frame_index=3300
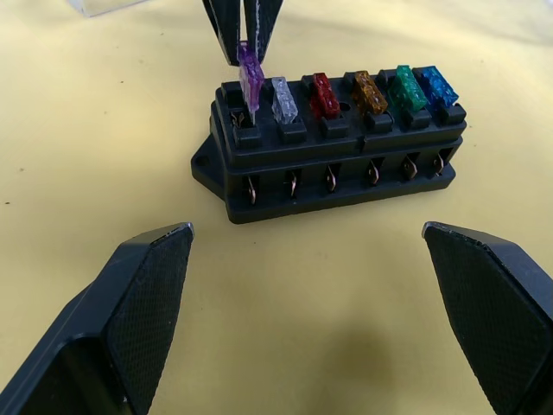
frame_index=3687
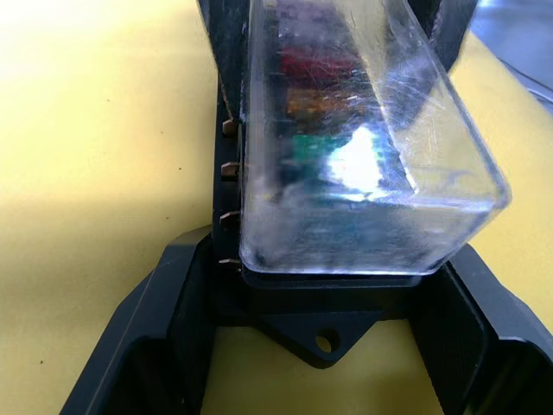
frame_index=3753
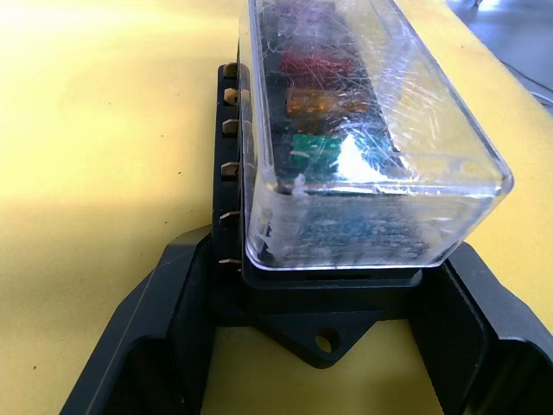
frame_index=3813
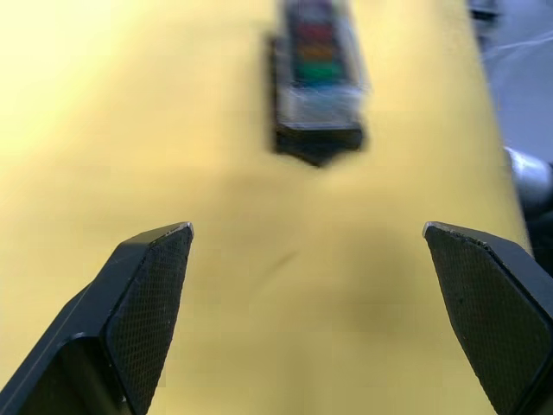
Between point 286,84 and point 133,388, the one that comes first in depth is point 133,388.
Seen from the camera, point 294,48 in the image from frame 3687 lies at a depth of 0.075m.
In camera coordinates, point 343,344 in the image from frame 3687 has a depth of 0.075m.
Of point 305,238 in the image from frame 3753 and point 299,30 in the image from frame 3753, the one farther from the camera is point 299,30 in the image from frame 3753.
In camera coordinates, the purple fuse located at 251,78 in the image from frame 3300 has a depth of 0.111m.
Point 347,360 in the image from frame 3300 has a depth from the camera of 0.102m.
